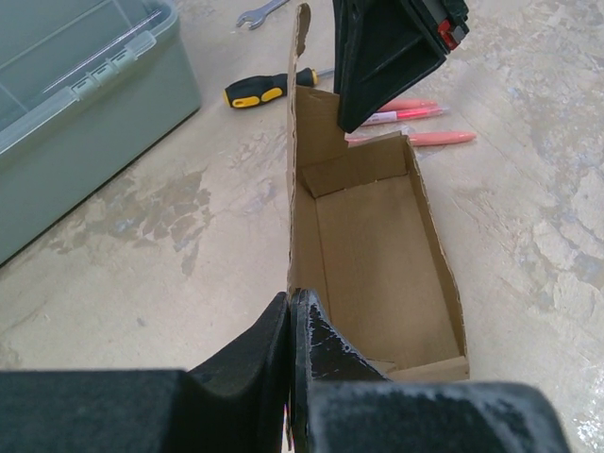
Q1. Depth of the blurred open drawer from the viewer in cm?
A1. can't see any blurred open drawer

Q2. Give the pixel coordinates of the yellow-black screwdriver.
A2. (262, 92)

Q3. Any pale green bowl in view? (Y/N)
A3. N

